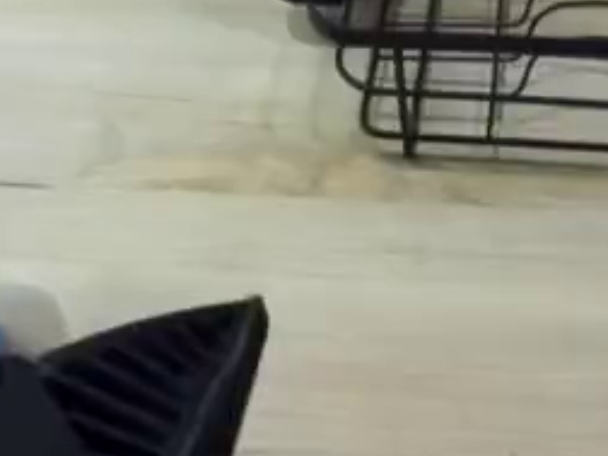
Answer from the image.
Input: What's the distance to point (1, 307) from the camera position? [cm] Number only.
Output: 43.0
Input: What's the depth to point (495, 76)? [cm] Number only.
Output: 47.5
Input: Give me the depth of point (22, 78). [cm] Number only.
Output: 52.1
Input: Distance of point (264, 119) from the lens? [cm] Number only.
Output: 47.9
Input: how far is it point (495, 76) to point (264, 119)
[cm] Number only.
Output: 12.8
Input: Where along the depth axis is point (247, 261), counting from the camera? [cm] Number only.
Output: 42.6
